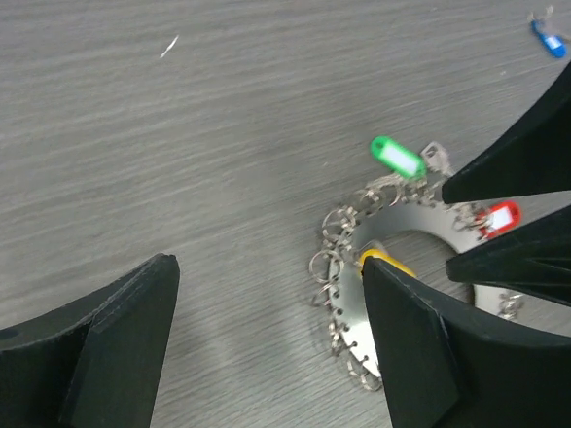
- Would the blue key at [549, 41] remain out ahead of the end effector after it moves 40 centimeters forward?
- No
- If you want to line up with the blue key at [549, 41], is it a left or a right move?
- Right
